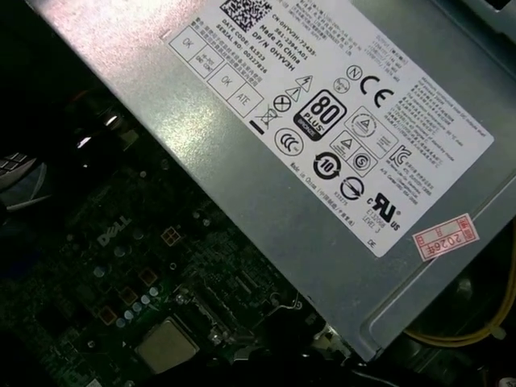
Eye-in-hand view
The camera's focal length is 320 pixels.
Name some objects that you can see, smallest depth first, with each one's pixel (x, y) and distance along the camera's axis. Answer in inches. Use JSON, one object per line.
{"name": "yellow cable", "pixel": [484, 334], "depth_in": 5.8}
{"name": "green motherboard", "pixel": [144, 275], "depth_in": 8.4}

